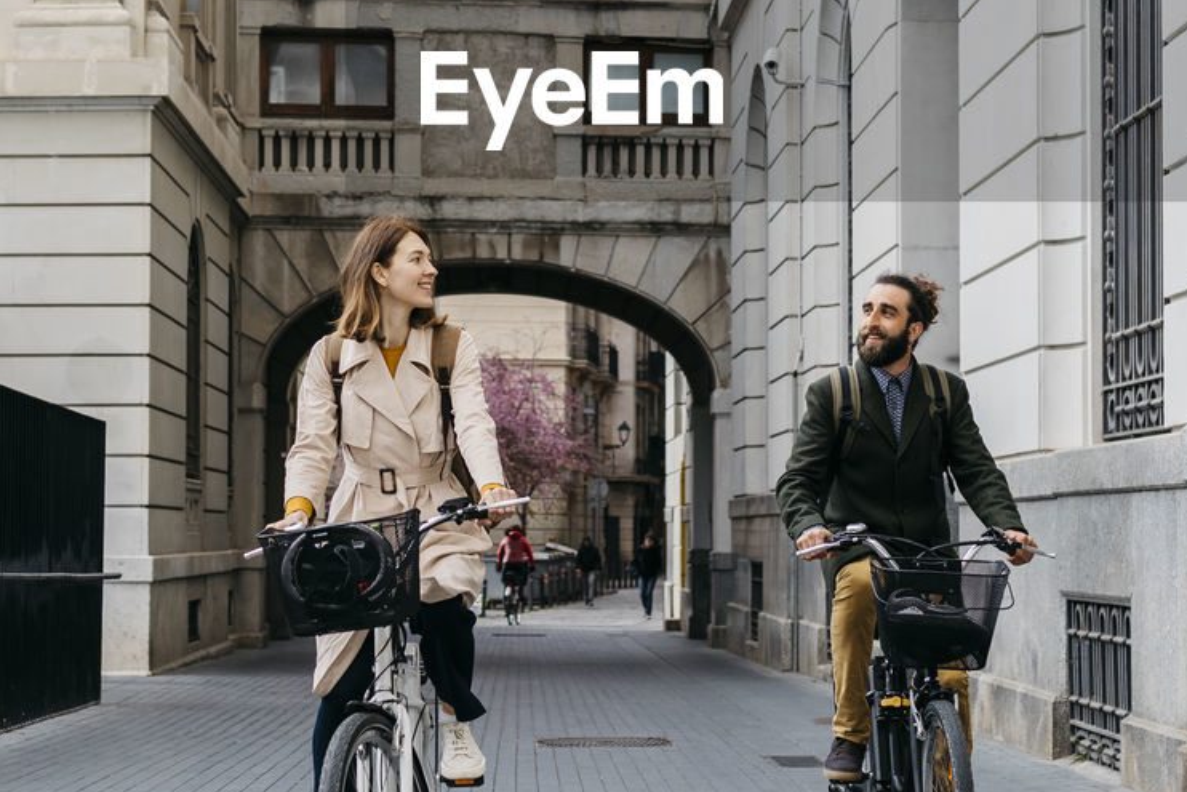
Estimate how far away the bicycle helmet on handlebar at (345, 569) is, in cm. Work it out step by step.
Endpoints: (281, 564), (395, 564)
Physical size ≈ 27.8 cm
Apparent size = 395 - 281 = 114 px
Focal length ≈ 2650 px
Distance from the camera = focal length * physical size / apparent size = 2650 * 27.8 / 114 = 646.2 cm
